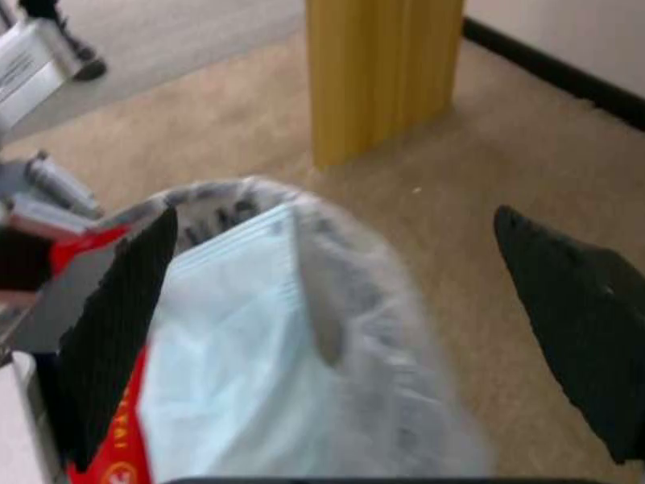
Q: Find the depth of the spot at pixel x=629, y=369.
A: 3.2 in.
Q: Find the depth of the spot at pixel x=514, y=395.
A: 22.3 in.
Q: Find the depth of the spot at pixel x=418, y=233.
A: 29.8 in.
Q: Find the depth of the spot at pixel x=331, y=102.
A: 31.1 in.
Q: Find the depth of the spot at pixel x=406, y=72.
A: 33.9 in.
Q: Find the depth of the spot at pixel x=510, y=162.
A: 33.6 in.
